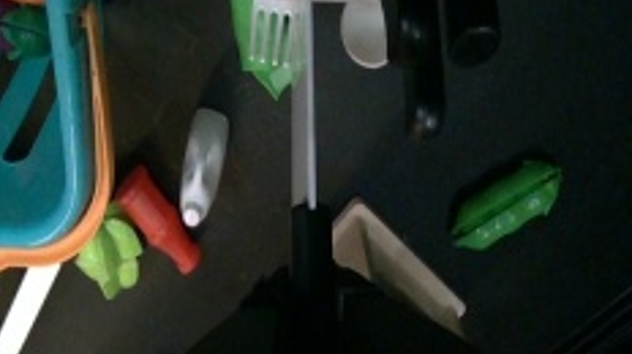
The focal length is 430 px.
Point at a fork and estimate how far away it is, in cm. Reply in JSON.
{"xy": [276, 25], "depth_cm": 27.4}
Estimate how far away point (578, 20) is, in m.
0.295
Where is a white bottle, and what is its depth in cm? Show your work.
Pixel: (208, 142)
Opposite edges: (183, 164), (218, 171)
Size in pixels = √((218 - 183)² + (171 - 164)²) = 36 px
Physical size ≈ 2.3 cm
Distance from the camera = focal length × physical size / size in pixels = 430 × 2.3 / 36 = 27.5 cm
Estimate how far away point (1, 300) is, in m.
0.363
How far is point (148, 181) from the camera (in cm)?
33.1
